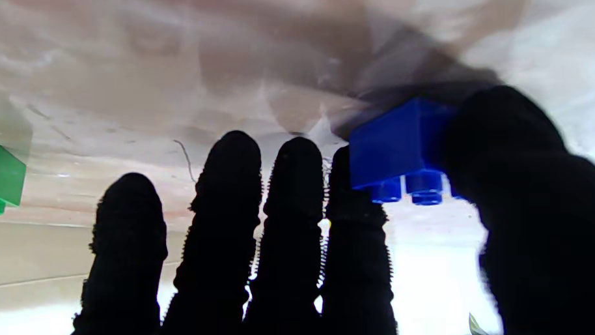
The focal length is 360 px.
What is the depth value of the surface at (163, 124) in centimeters? Roughly is fine. Digits only.
Answer:
11
How far from the camera would you say the surface at (155, 60) is in centimeters? Roughly is fine. Digits only.
Answer:
8
How much distance lies between the surface at (521, 170) and the surface at (239, 160), point to point in centimeters? Roughly is fine. Digits only.
Answer:
6
Report the depth value at the surface at (239, 160). Give it in centimeters. Roughly is fine. Digits only.
Answer:
10
